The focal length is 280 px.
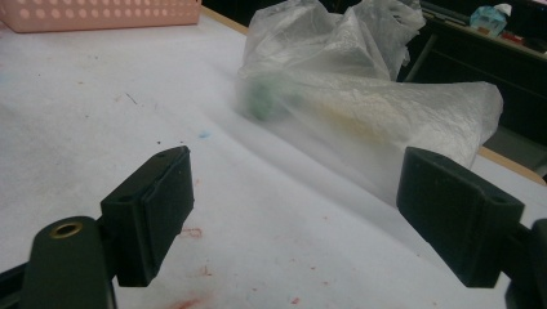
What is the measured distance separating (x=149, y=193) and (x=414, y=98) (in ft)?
0.760

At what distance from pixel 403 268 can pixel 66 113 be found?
0.959 ft

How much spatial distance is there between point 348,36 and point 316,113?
98 mm

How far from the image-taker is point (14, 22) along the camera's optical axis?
1.021 feet

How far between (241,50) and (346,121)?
0.273 m

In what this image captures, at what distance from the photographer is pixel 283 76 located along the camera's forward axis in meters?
0.271

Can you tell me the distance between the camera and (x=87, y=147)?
0.692ft

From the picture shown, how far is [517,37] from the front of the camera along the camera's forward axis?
3.354ft

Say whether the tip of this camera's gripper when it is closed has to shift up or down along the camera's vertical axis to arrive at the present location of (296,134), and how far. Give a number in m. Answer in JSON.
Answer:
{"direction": "up", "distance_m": 0.027}

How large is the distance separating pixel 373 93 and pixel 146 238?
0.741ft

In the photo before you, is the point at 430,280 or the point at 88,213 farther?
the point at 430,280

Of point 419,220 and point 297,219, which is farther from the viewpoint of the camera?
point 297,219

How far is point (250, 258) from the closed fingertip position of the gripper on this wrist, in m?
0.088

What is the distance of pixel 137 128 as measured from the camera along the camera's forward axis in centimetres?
24.3

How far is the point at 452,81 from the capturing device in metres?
1.439

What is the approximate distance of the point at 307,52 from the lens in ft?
0.960

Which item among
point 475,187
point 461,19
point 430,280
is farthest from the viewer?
point 461,19

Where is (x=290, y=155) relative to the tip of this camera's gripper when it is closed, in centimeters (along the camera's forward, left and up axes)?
(15.5, -0.8, 0.6)

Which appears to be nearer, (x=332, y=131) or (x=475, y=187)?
(x=475, y=187)

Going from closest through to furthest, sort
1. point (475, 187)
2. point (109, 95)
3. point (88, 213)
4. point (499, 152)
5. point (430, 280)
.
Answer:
point (475, 187) → point (88, 213) → point (430, 280) → point (109, 95) → point (499, 152)

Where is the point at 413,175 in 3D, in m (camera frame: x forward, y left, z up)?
(0.091, -0.046, -0.007)

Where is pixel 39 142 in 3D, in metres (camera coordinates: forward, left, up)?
(0.204, 0.172, 0.009)

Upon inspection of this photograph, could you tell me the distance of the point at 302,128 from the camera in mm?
292

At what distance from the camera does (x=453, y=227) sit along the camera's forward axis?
75 millimetres

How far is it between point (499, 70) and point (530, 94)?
17.5 cm

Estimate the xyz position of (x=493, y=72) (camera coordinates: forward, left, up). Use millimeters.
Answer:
(1327, -1052, 390)

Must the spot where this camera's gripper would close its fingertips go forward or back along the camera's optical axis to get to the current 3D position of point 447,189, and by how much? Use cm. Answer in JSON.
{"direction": "back", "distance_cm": 3.5}
